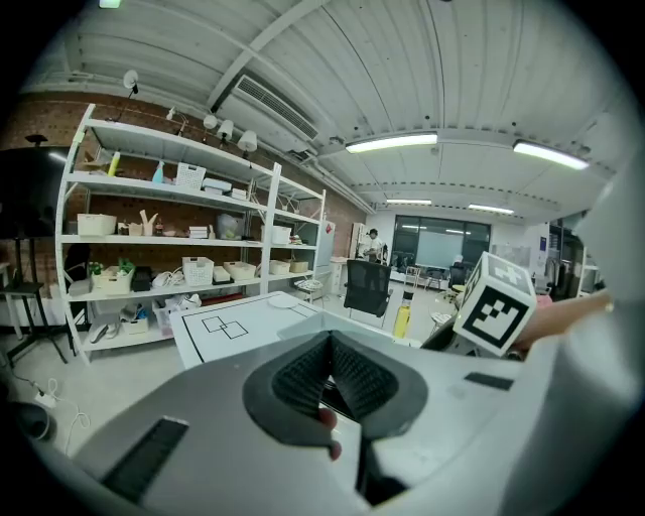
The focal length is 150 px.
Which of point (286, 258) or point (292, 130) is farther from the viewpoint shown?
point (286, 258)

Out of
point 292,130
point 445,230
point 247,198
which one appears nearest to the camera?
point 247,198

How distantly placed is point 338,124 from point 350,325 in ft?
8.683

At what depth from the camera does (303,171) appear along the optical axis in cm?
290.9

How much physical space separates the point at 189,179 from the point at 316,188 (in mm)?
2668

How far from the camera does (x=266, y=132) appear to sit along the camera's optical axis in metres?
1.756

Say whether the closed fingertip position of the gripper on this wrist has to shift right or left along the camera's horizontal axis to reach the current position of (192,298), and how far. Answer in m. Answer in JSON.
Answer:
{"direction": "left", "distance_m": 1.209}

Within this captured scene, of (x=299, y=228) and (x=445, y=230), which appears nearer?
(x=299, y=228)

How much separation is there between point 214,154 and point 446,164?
363.3 cm

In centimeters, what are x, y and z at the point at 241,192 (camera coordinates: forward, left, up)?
(139.4, 85.6, 66.1)

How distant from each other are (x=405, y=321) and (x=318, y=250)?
2.308 m

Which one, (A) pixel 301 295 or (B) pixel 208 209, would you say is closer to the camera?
(B) pixel 208 209

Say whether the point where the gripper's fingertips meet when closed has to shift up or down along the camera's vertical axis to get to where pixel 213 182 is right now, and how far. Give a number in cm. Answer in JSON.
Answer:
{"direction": "up", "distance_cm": 72.9}

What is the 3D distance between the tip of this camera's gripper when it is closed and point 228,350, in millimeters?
437

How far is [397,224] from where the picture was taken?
5022 mm

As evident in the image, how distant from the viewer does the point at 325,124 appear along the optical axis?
6.225 ft

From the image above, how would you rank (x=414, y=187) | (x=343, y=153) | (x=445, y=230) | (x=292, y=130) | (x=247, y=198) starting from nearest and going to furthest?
(x=247, y=198), (x=292, y=130), (x=343, y=153), (x=414, y=187), (x=445, y=230)

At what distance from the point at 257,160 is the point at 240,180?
50.3 cm

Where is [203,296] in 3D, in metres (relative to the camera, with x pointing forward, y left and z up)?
(1.699, 1.628, -0.536)

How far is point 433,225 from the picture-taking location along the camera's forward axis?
441.1cm

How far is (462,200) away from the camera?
3.289m

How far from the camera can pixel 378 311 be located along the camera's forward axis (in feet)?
5.231

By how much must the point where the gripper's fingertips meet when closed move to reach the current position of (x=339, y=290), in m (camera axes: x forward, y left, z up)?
(3.488, -0.344, -0.760)

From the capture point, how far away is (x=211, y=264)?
124.5cm

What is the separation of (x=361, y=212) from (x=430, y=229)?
249.7cm

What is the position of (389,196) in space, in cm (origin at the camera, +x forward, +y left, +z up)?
(436.7, -202.7, 190.5)

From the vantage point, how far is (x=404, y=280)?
16.072ft
